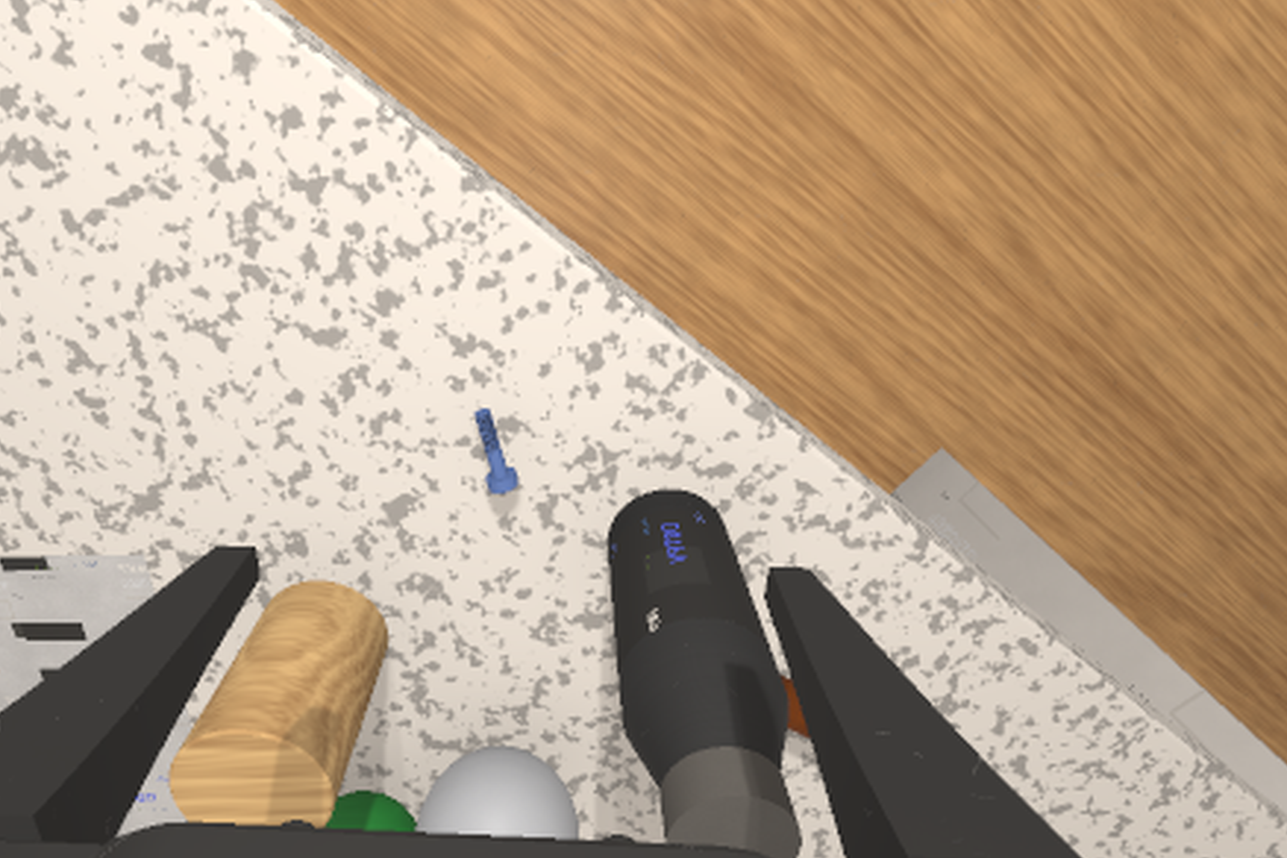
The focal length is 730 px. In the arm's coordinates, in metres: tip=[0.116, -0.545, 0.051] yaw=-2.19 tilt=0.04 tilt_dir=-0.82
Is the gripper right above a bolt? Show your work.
Bolt: pixel (495, 456)
Where the gripper would land: (536, 372)
Offset right in the picture ~ -0.014 m
Offset up in the picture ~ -0.029 m
Picture right, in the arm's axes = (cos(yaw), sin(yaw)) = (cos(-2.19), sin(-2.19)) = (-0.580, -0.814)
Picture up, in the arm's axes = (-sin(yaw), cos(yaw)) = (0.814, -0.580)
Move = offset right * picture right + offset up * picture up = -0.014 * (-0.580, -0.814) + (-0.029) * (0.814, -0.580) = (-0.015, 0.028) m
New position = tip + move = (0.116, -0.545) + (-0.015, 0.028) = (0.101, -0.517) m
Length of the move = sqrt((-0.015)**2 + 0.028**2) = 0.032 m
Lined up (within 0.02 m)? 0.032 >= 0.02, so no
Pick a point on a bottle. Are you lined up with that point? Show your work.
Bottle: pixel (697, 677)
Where the gripper would land: (536, 372)
Offset right in the picture ~ 0.046 m
Offset up in the picture ~ -0.047 m
Picture right, in the arm's axes = (cos(yaw), sin(yaw)) = (cos(-2.19), sin(-2.19)) = (-0.580, -0.814)
Picture up, in the arm's axes = (-sin(yaw), cos(yaw)) = (0.814, -0.580)
Move = offset right * picture right + offset up * picture up = 0.046 * (-0.580, -0.814) + (-0.047) * (0.814, -0.580) = (-0.065, -0.010) m
New position = tip + move = (0.116, -0.545) + (-0.065, -0.010) = (0.051, -0.555) m
Length of the move = sqrt((-0.065)**2 + (-0.010)**2) = 0.066 m
Lined up (within 0.02 m)? 0.066 >= 0.02, so no
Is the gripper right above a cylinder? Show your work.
Cylinder: pixel (286, 712)
Where the gripper would land: (536, 372)
Offset right in the picture ~ -0.073 m
Offset up in the picture ~ -0.091 m
Picture right, in the arm's axes = (cos(yaw), sin(yaw)) = (cos(-2.19), sin(-2.19)) = (-0.580, -0.814)
Picture up, in the arm's axes = (-sin(yaw), cos(yaw)) = (0.814, -0.580)
Move = offset right * picture right + offset up * picture up = -0.073 * (-0.580, -0.814) + (-0.091) * (0.814, -0.580) = (-0.032, 0.112) m
New position = tip + move = (0.116, -0.545) + (-0.032, 0.112) = (0.084, -0.433) m
Length of the move = sqrt((-0.032)**2 + 0.112**2) = 0.116 m
Lined up (within 0.02 m)? 0.116 >= 0.02, so no
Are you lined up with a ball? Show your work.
Ball: pixel (500, 797)
Where the gripper would land: (536, 372)
Offset right in the picture ~ -0.009 m
Offset up in the picture ~ -0.153 m
Picture right, in the arm's axes = (cos(yaw), sin(yaw)) = (cos(-2.19), sin(-2.19)) = (-0.580, -0.814)
Picture up, in the arm's axes = (-sin(yaw), cos(yaw)) = (0.814, -0.580)
Move = offset right * picture right + offset up * picture up = -0.009 * (-0.580, -0.814) + (-0.153) * (0.814, -0.580) = (-0.119, 0.096) m
New position = tip + move = (0.116, -0.545) + (-0.119, 0.096) = (-0.003, -0.449) m
Length of the move = sqrt((-0.119)**2 + 0.096**2) = 0.153 m
Lined up (within 0.02 m)? 0.153 >= 0.02, so no
